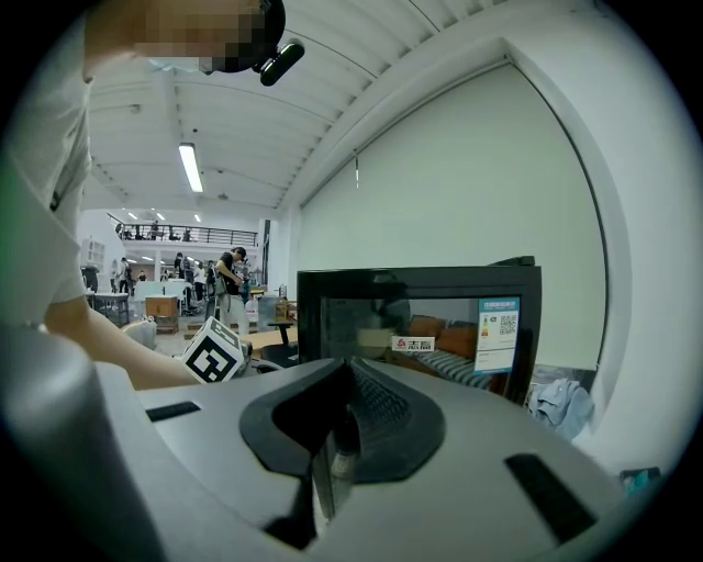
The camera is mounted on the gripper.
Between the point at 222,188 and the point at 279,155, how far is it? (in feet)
My estimate is 5.1ft.
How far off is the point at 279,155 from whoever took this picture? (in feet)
About 6.6ft from the camera.
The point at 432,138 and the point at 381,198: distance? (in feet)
My estimate is 2.1ft.
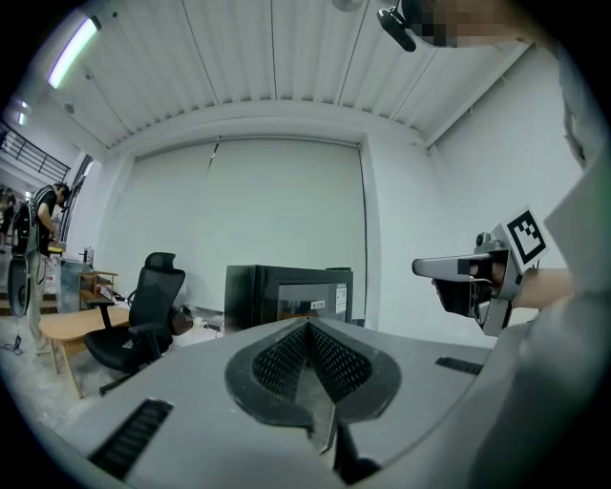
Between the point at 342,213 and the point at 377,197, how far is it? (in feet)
My estimate is 1.2ft.
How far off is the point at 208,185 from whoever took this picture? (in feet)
About 4.4ft from the camera.
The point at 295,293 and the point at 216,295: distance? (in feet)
My estimate is 4.0ft.
